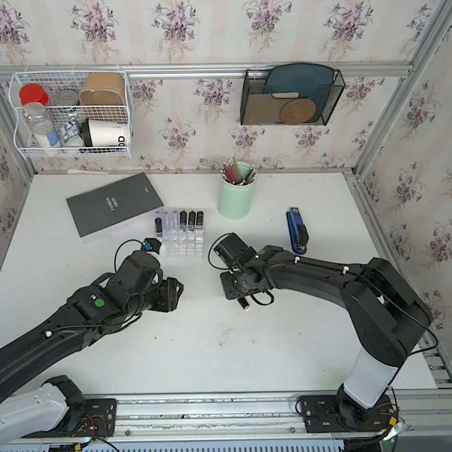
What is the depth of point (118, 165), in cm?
124.7
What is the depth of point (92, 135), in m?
0.94
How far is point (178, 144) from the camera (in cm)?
119.4
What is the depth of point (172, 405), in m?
0.78
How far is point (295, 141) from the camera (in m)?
1.19
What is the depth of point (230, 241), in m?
0.75
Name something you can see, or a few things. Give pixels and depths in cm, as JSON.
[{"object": "teal folder", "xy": [305, 80], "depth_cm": 94.4}, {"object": "dark grey book", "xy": [95, 210], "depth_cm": 107.9}, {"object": "round cork coaster", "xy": [294, 112], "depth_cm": 99.4}, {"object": "white wire basket", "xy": [80, 112], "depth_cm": 94.5}, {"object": "clear plastic bottle", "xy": [40, 127], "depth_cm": 92.9}, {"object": "white black cylinder device", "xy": [95, 132], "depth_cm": 94.1}]
